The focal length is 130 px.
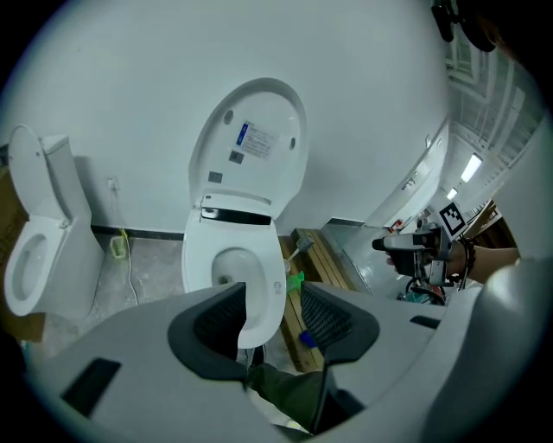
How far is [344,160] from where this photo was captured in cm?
77.1

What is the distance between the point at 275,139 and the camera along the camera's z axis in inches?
18.79

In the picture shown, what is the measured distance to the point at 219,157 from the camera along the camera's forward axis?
1.443 feet

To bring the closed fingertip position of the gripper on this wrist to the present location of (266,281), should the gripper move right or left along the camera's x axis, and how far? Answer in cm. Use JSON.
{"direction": "left", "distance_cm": 4.0}

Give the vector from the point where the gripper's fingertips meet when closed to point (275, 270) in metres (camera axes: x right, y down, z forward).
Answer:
(-0.006, 0.157, 0.408)

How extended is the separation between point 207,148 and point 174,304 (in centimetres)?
49.5

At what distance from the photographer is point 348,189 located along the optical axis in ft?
3.333

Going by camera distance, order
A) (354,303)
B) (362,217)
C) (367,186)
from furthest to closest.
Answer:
(362,217) > (367,186) > (354,303)

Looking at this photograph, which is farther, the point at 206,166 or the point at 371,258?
the point at 371,258

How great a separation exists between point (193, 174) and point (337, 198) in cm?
105.2

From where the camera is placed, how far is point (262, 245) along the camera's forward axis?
0.570 metres

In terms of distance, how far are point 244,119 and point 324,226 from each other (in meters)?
1.198

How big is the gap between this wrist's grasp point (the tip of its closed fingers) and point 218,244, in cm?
43.6

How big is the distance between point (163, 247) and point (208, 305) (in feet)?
3.397

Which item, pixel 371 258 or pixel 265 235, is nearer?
pixel 265 235

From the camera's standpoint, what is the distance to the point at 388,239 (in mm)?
191

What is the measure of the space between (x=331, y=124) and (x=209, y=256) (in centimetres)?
83.1

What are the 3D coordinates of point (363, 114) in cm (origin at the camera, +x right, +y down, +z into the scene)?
(51.0, -60.3, 54.6)

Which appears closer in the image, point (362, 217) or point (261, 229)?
point (261, 229)

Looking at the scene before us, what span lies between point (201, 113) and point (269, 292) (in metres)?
0.715

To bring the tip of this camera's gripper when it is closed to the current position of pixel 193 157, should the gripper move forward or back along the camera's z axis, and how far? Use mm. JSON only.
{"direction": "forward", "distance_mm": 254}

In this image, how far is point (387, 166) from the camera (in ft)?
3.121

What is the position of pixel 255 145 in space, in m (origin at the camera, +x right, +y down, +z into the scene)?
(-0.075, -0.286, 0.467)

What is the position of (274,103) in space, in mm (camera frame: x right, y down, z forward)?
(-1, -434, 395)

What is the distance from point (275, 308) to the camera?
423mm

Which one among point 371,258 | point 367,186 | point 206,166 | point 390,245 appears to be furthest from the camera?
point 371,258

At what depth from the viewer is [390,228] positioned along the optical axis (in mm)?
2669
